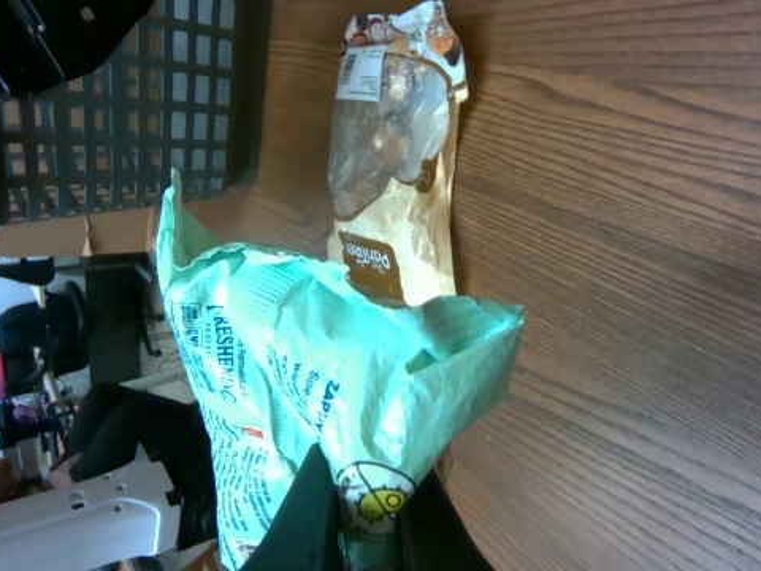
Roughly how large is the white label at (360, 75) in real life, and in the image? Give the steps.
Physical size: about 3.7 cm
Endpoints: (358, 98), (364, 46)
Size in the image = sqrt((364 - 358)^2 + (98 - 46)^2) = 52 px
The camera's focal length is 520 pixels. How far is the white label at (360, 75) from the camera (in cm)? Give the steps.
Depth = focal length * physical size / size in the image = 520 * 3.7 / 52 = 37.0 cm
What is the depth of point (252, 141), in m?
0.577
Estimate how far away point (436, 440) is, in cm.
8.0
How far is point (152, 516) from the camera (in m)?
0.399
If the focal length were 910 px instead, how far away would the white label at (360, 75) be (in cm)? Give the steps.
Depth = focal length * physical size / size in the image = 910 * 3.7 / 52 = 64.8 cm
